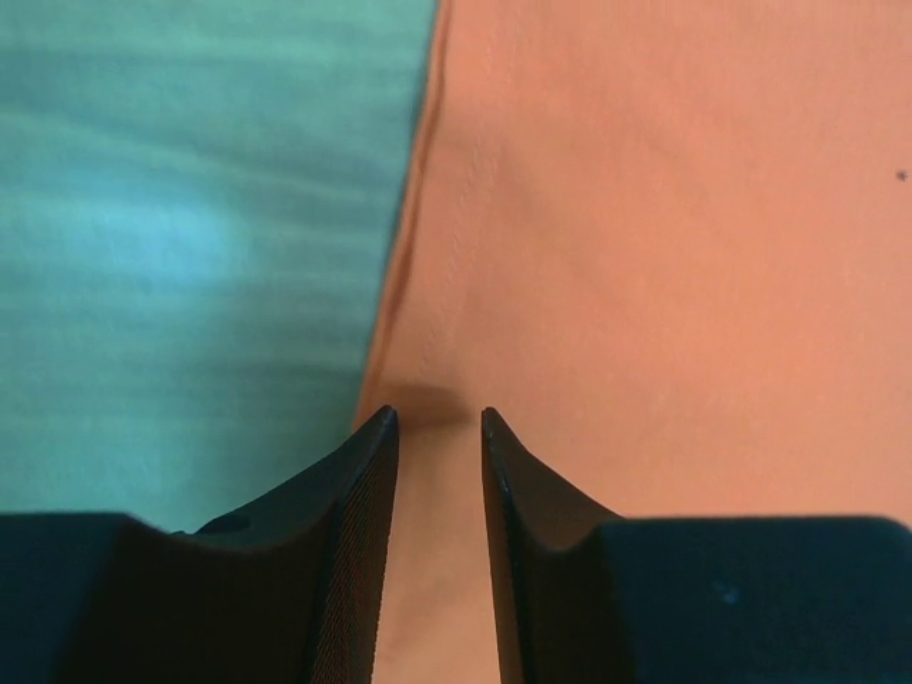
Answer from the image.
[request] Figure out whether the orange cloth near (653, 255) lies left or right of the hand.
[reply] Right
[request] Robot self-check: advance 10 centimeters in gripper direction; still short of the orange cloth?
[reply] No
